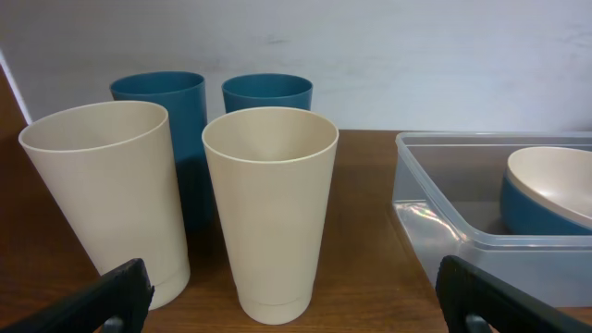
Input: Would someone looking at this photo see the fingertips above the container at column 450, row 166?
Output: no
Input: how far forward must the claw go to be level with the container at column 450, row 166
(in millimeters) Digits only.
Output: 279
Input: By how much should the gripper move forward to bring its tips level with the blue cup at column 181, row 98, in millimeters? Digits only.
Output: 209
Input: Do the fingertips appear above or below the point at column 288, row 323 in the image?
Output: above
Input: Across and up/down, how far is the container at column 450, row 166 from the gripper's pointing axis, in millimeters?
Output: 200 to the right, 97 down
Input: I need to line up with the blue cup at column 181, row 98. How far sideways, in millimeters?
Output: 107 to the left
